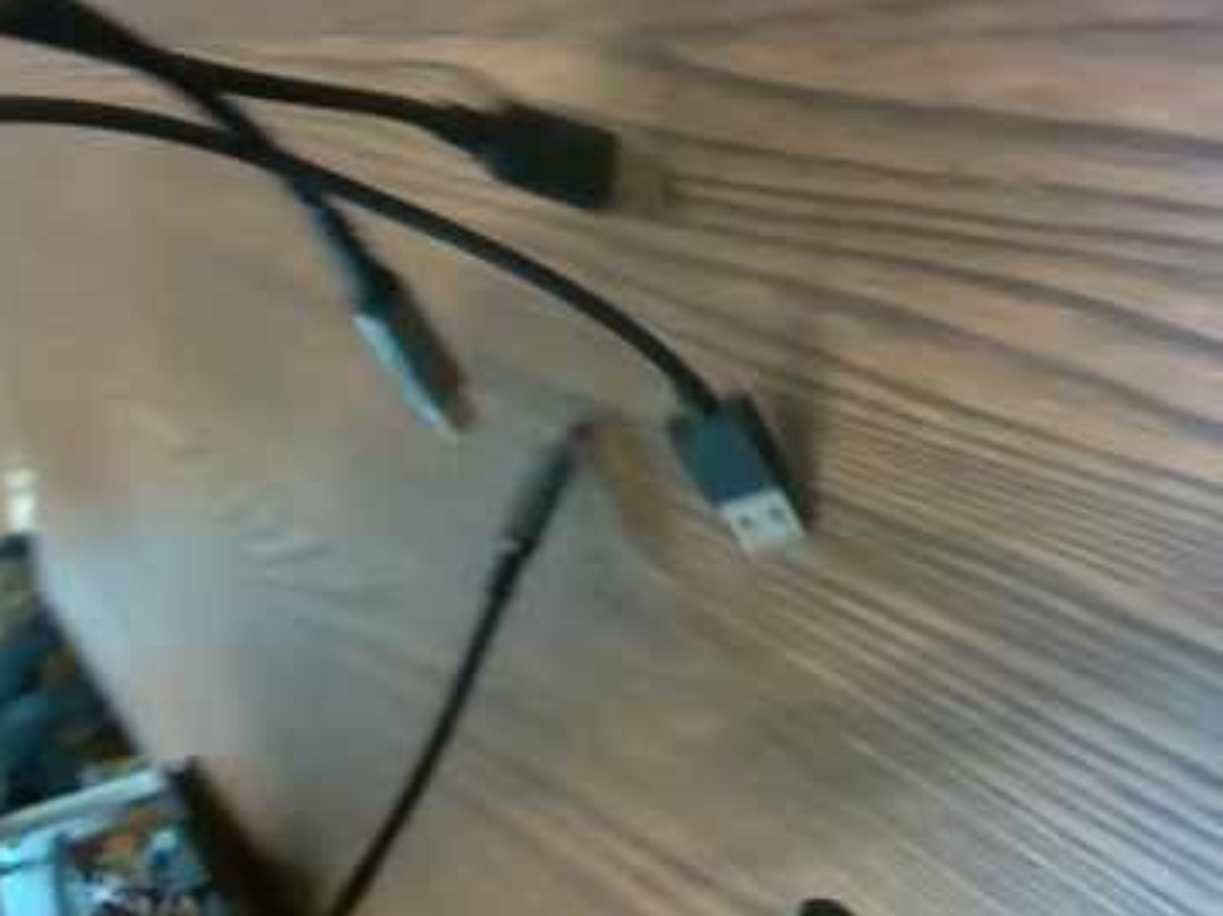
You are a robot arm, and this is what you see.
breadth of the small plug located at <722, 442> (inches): 0.6
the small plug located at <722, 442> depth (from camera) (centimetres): 20.1
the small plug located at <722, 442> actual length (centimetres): 2.8
